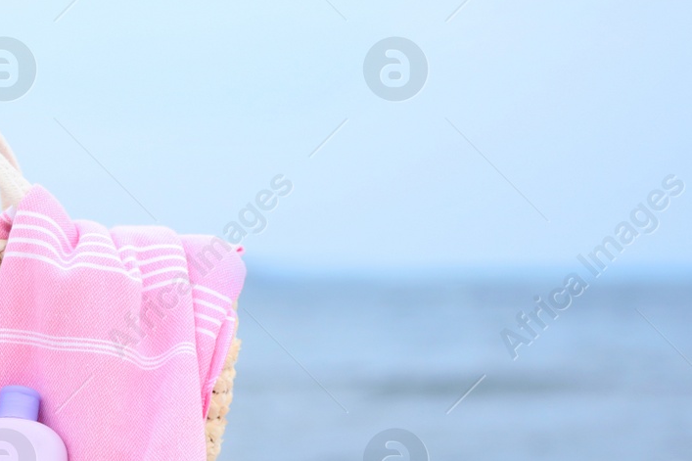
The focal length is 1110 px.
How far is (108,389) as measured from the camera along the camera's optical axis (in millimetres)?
2078

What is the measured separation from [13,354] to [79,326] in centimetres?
15

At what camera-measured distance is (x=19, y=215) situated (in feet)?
7.11

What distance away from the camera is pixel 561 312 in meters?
12.5

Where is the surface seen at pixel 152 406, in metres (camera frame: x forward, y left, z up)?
(2.10, 0.37, -0.34)

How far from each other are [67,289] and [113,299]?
0.09 meters

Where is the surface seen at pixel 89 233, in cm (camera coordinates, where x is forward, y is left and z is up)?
(225, 53, -1)

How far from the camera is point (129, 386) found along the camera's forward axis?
209cm

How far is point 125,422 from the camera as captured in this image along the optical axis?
2.07 meters

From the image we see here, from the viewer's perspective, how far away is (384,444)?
6965 millimetres

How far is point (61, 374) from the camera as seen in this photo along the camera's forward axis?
2099 millimetres

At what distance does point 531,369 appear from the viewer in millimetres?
9614

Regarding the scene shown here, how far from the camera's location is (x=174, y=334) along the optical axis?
7.11 feet

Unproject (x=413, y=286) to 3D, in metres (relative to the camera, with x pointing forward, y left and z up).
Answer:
(14.82, -0.87, -0.75)
